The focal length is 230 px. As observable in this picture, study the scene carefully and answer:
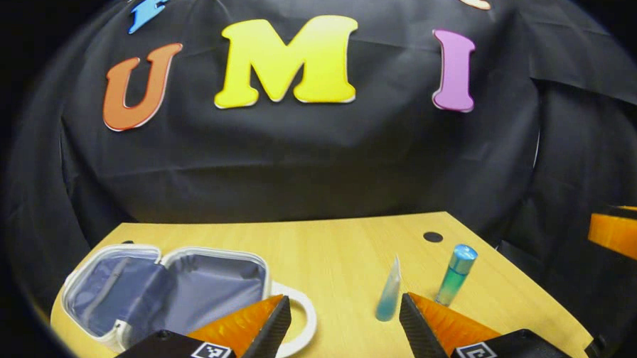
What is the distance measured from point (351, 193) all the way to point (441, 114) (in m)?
0.35

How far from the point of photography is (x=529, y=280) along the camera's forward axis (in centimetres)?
27.3

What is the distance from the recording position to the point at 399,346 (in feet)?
0.69

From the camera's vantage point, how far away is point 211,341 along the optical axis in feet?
0.22

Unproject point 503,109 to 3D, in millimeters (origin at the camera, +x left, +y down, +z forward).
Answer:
(-571, -280, 509)

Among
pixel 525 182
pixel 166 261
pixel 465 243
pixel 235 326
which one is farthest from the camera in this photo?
pixel 525 182

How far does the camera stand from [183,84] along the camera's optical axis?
18.54 inches

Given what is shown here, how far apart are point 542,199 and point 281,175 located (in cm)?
78.6

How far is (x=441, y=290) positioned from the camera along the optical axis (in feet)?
0.87

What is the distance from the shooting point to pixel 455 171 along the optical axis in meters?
0.58

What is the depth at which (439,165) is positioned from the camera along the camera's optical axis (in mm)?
578

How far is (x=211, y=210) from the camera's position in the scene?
1.919ft

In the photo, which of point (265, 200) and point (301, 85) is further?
point (265, 200)

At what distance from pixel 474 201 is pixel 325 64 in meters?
0.66

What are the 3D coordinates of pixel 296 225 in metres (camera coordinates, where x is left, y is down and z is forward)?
(0.060, 0.140, 0.590)

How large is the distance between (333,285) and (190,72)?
664 mm

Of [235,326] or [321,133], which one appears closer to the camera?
[235,326]

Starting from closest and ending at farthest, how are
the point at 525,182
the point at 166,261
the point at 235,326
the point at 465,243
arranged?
1. the point at 235,326
2. the point at 166,261
3. the point at 465,243
4. the point at 525,182

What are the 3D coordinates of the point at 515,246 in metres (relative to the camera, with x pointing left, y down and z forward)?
(-0.663, 0.243, 0.517)

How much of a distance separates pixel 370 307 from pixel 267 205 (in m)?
0.40

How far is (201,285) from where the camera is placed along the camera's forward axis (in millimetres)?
327

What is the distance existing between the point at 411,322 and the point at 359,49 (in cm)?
59.5

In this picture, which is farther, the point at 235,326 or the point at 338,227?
the point at 338,227
